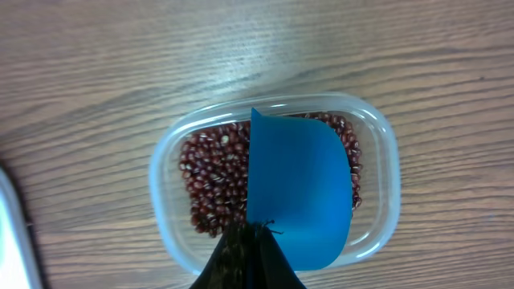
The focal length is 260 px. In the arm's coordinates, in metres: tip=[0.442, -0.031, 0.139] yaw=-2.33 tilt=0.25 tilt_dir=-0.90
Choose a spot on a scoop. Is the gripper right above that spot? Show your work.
Scoop: at (299, 172)
Where the gripper would land: (250, 163)
Offset right in the picture: about 0.019 m
Offset up in the picture: about 0.019 m (measured in the arm's xy plane; from this camera angle, the point appears below the landing spot)
Picture right, in the arm's axes = (cos(yaw), sin(yaw)) = (cos(-2.33), sin(-2.33)) = (-0.688, -0.725)
Picture up, in the arm's axes = (-sin(yaw), cos(yaw)) = (0.725, -0.688)
Move = offset right * picture right + offset up * picture up = 0.019 * (-0.688, -0.725) + 0.019 * (0.725, -0.688) = (0.001, -0.027) m
New position = tip + move = (0.442, -0.031) + (0.001, -0.027) = (0.443, -0.058) m
Distance to move = sqrt(0.001^2 + (-0.027)^2) = 0.027 m
Lined up (within 0.02 m)? 0.027 >= 0.02, so no
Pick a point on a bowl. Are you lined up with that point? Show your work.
Bowl: at (357, 111)
Where the gripper would land: (250, 163)
Offset right in the picture: about 0.066 m
Offset up in the picture: about 0.042 m
Picture right, in the arm's axes = (cos(yaw), sin(yaw)) = (cos(-2.33), sin(-2.33)) = (-0.688, -0.725)
Picture up, in the arm's axes = (-sin(yaw), cos(yaw)) = (0.725, -0.688)
Move = offset right * picture right + offset up * picture up = 0.066 * (-0.688, -0.725) + 0.042 * (0.725, -0.688) = (-0.015, -0.077) m
New position = tip + move = (0.442, -0.031) + (-0.015, -0.077) = (0.427, -0.108) m
Distance to move = sqrt((-0.015)^2 + (-0.077)^2) = 0.078 m
Lined up (within 0.02 m)? 0.078 >= 0.02, so no
